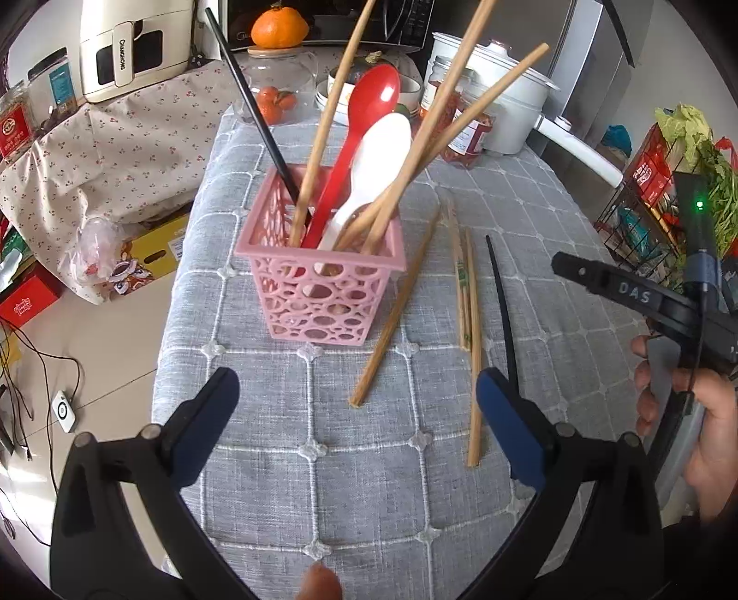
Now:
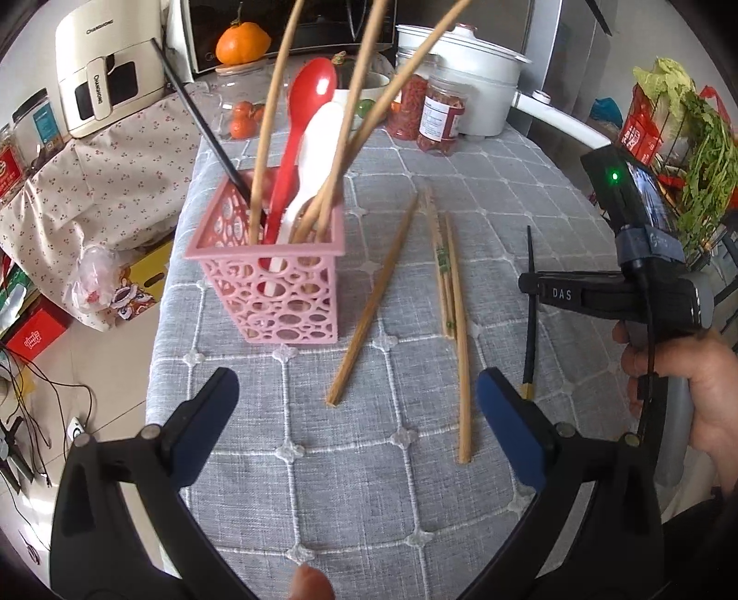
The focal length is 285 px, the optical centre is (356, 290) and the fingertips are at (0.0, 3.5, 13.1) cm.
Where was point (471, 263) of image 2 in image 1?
[487, 280]
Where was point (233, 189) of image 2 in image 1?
[278, 182]
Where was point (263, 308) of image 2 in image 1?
[300, 308]
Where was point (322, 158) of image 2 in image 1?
[383, 167]
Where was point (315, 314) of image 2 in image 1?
[352, 318]
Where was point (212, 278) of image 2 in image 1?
[258, 274]
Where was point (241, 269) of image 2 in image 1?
[293, 270]
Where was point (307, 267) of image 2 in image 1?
[361, 275]
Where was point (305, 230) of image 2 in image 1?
[354, 235]
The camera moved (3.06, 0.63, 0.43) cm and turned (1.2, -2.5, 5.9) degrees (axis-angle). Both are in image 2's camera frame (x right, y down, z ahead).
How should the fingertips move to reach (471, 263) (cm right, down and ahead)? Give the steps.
Match in image 1: (487, 280)
Lens distortion: too large to triangulate
Depth ~ 24.7 cm
Right of the camera ~ 10.6 cm
Down from the camera ~ -2.5 cm
Offset = (right, down, depth) - fingertips = (10.6, -2.5, 24.7) - (0.0, 3.5, 13.1) = (10.6, -6.0, 11.6) cm
Between the fingers? no
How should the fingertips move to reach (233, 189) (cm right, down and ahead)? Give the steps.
Match in image 1: (278, 182)
Lens distortion: too large to triangulate
Depth ~ 15.9 cm
Right of the camera ~ -7.8 cm
Down from the camera ~ -6.4 cm
Offset = (right, down, depth) - fingertips = (-7.8, -6.4, 15.9) - (0.0, 3.5, 13.1) = (-7.8, -9.9, 2.8) cm
Between the fingers? no
